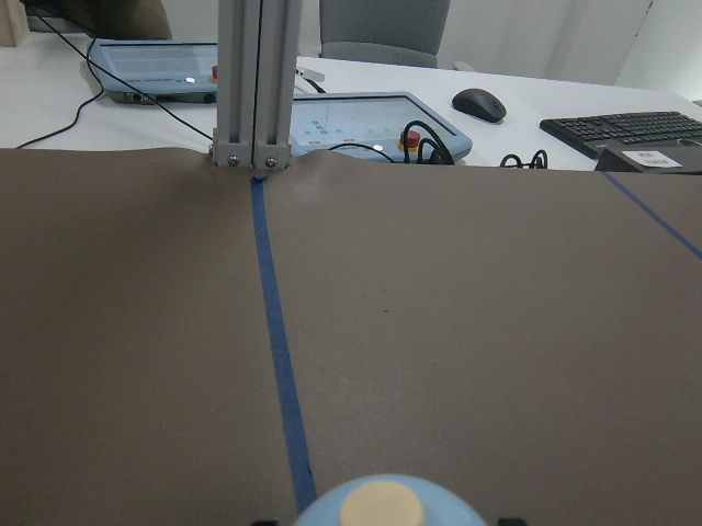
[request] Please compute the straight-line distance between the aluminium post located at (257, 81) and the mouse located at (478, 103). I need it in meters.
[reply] 0.610
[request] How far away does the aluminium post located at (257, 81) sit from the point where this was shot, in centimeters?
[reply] 42.4
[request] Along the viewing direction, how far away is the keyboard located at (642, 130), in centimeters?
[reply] 97.8
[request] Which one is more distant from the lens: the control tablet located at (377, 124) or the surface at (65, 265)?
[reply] control tablet located at (377, 124)
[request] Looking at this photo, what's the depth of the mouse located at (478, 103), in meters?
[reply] 0.929
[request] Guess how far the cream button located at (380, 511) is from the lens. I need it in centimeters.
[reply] 14.6
